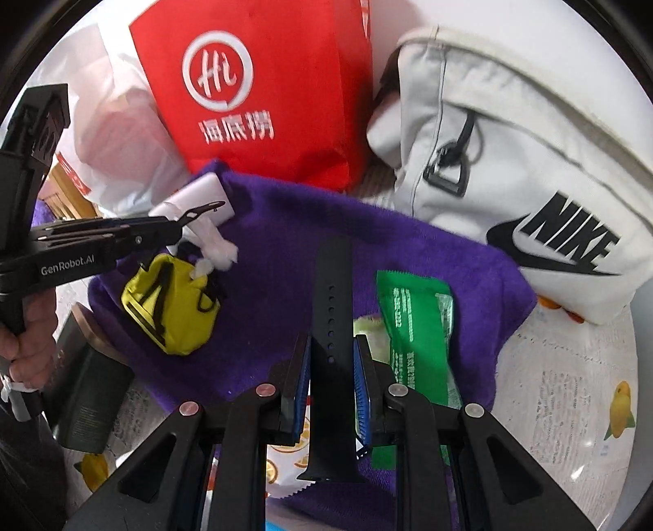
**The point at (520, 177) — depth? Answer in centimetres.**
12.1 centimetres

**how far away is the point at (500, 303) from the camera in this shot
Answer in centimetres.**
14.5 centimetres

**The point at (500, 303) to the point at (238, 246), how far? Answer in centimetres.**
22.7 centimetres

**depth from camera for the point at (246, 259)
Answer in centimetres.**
22.0 centimetres

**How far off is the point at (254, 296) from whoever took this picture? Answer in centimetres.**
19.8 centimetres

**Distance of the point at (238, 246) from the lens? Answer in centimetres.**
22.9 centimetres

